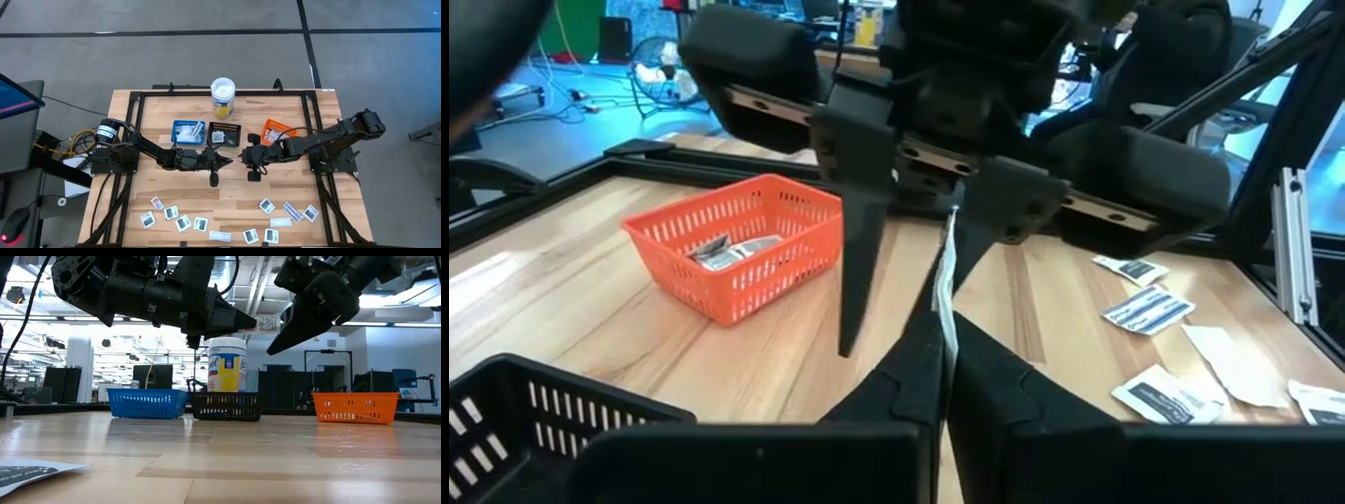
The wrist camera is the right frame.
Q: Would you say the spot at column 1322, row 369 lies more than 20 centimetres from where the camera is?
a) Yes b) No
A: a
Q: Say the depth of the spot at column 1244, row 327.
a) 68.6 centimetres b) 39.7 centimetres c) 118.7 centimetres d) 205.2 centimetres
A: b
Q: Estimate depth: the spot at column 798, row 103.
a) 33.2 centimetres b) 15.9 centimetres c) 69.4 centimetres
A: b
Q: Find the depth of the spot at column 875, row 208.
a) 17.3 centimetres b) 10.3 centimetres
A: a
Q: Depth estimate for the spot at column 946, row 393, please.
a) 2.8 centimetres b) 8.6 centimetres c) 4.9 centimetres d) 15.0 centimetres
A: b
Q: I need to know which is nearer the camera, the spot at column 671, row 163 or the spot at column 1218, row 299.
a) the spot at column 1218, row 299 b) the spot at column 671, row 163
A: a
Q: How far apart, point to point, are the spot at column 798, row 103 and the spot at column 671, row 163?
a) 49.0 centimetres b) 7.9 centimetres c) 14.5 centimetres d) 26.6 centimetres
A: a
